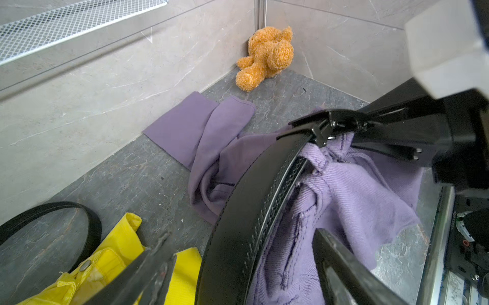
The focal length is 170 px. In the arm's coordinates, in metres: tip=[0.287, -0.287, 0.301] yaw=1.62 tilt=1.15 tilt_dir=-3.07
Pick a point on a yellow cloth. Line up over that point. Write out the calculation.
Yellow cloth: at (75, 287)
Where the gripper would land: (253, 277)
Offset right in the picture ≈ -0.261 m
Offset up in the picture ≈ -0.014 m
Picture right, in the arm's axes = (cos(yaw), sin(yaw)) = (cos(1.62), sin(1.62)) = (-0.049, 0.999)
Picture up, in the arm's axes = (-sin(yaw), cos(yaw)) = (-0.999, -0.049)
Move = offset right × picture right + offset up × picture up = -0.261 × (-0.049, 0.999) + (-0.014) × (-0.999, -0.049) = (0.027, -0.260) m
Target = tip + move = (0.287, -0.287) + (0.027, -0.260) = (0.314, -0.547) m
Length of the move = √(0.027² + (-0.260)²) = 0.261 m
Lined up to begin with (within 0.02 m)? 0.261 ≥ 0.02, so no
